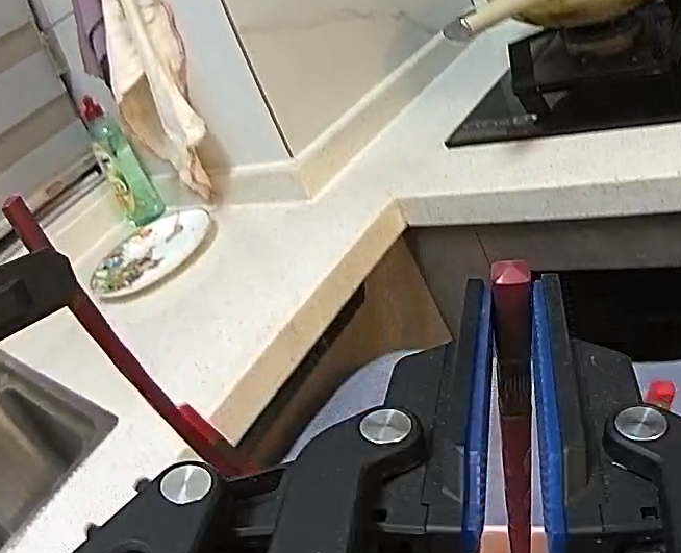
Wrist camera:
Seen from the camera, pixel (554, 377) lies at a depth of 91 mm.
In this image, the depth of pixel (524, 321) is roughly 116 mm.
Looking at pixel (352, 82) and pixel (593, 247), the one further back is pixel (352, 82).
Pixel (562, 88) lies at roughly 754 mm from the camera.
